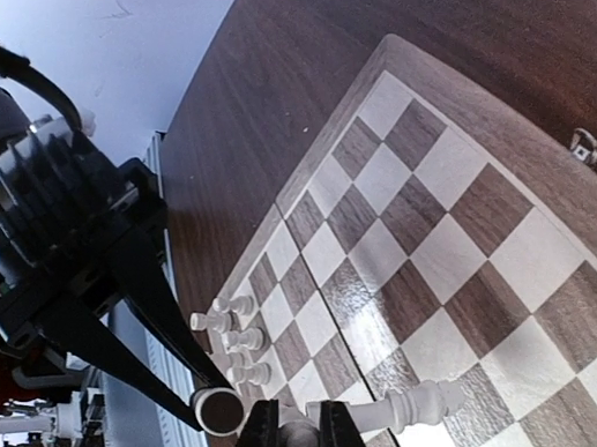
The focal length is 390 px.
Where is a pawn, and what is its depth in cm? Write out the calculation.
Location: (250, 340)
Opposite edges: (223, 339), (265, 339)
Apparent size = 265 - 223 = 42 px
True size ~ 2.9 cm
Depth = focal length * true size / apparent size = 390 * 2.9 / 42 = 26.9 cm
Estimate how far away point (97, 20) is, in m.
0.55
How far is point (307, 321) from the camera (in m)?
0.23
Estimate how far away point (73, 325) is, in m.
0.12
